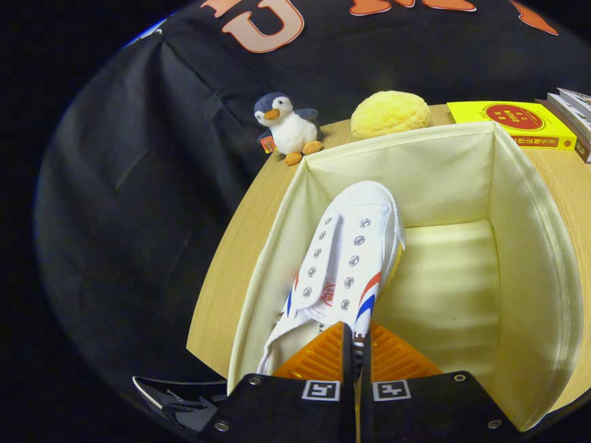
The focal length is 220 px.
[request] Estimate the distance that separates the point at column 510, row 326 and the open box at pixel column 529, row 249. I need it in m.
[reply] Estimated: 0.092 m.
[request] Nearer to camera: the point at column 510, row 326, or the point at column 265, row 184?
[reply] The point at column 510, row 326, by the look of it.
[request] For the point at column 478, row 301 and the open box at pixel column 529, row 249, which is farther from the camera?
[reply] That's the point at column 478, row 301.
[request] Which has more distance from the camera: the point at column 458, row 288 or the point at column 474, row 335?
[reply] The point at column 458, row 288 sits farther back.
[request] Any idea how far the point at column 230, row 181 is from the point at column 265, row 184 in m?
[reply] Just about 0.427 m.
[request] Give the depth of the point at column 230, row 181 relative to the camera. I need it in m.
[reply] Somewhere near 0.980 m.
[request] Compute the depth of the point at column 322, row 167 in camera coordinates. I need it in m.
[reply] Around 0.220 m.
